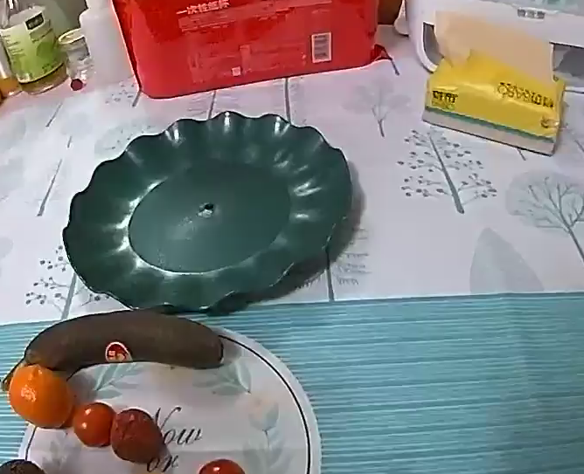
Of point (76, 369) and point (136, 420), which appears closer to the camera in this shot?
point (136, 420)

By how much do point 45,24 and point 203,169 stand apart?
1.270ft

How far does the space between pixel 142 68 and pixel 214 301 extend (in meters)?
0.357

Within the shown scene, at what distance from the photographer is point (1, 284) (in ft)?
1.403

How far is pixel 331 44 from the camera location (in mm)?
598

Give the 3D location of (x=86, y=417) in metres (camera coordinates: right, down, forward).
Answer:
(-0.129, 0.107, 0.301)

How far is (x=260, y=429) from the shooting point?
31.1 cm

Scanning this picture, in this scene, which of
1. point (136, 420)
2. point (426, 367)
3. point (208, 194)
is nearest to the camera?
point (136, 420)

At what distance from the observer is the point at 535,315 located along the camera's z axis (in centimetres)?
35.3

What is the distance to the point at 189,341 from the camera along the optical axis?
330 millimetres

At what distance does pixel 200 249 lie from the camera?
16.53 inches

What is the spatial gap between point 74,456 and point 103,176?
26.6 cm

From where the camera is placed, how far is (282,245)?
0.410m

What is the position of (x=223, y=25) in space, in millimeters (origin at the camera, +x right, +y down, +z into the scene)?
(-75, -234, 552)

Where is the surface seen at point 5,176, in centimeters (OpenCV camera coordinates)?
(-32.7, -8.3, 55.2)

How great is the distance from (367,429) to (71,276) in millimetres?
274

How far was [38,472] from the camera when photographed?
0.262 meters

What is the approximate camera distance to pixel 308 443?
0.302m

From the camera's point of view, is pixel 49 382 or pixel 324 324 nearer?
pixel 49 382

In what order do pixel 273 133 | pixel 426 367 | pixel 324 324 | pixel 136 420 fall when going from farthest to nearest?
1. pixel 273 133
2. pixel 324 324
3. pixel 426 367
4. pixel 136 420

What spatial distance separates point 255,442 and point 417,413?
10.2 cm

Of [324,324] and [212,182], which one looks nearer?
[324,324]

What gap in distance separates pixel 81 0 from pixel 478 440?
0.717 meters
